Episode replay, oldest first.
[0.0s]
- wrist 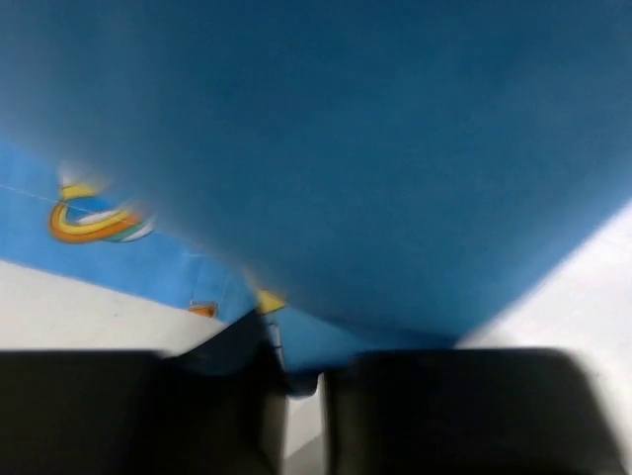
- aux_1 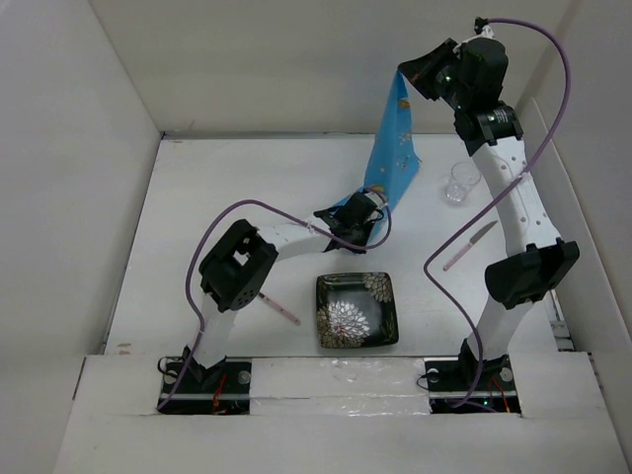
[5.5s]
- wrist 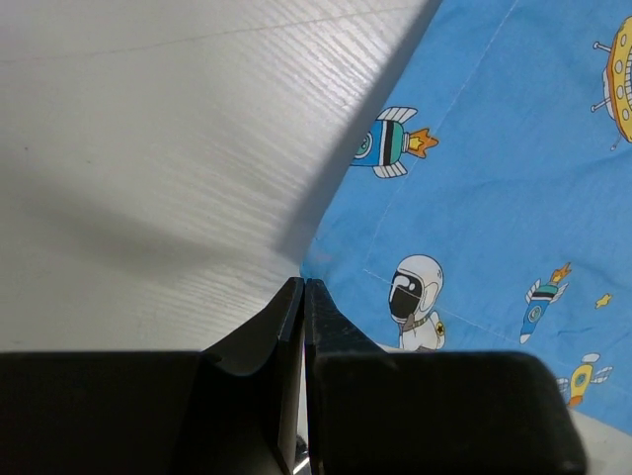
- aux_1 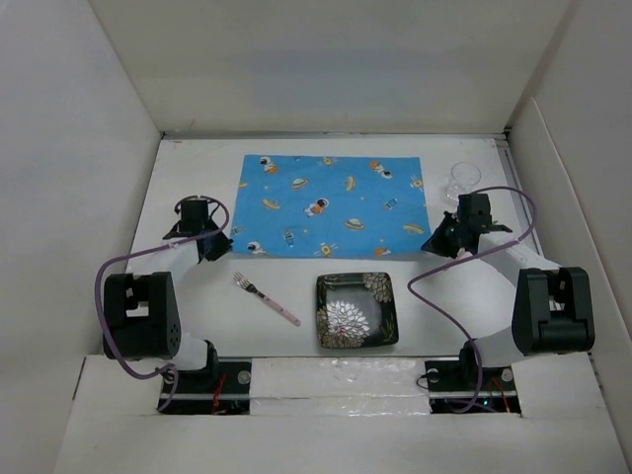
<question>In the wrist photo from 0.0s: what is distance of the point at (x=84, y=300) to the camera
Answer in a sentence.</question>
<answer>The depth of the point at (x=84, y=300) is 15.0 cm.</answer>
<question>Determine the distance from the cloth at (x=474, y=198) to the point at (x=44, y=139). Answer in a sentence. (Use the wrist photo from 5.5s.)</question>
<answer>The Euclidean distance from the cloth at (x=474, y=198) to the point at (x=44, y=139) measures 17.4 cm.</answer>
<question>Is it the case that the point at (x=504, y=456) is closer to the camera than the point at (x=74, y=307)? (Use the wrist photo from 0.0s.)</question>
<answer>yes</answer>
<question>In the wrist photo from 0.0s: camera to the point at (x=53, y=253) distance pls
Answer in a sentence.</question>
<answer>Seen from the camera, the point at (x=53, y=253) lies at a depth of 14.7 cm.</answer>
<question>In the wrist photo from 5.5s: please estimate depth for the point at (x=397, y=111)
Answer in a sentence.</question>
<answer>The point at (x=397, y=111) lies at roughly 15.6 cm from the camera.</answer>
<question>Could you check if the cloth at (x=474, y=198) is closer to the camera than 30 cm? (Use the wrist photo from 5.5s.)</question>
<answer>yes</answer>
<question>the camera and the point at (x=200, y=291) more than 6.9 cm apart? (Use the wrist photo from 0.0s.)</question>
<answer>yes</answer>
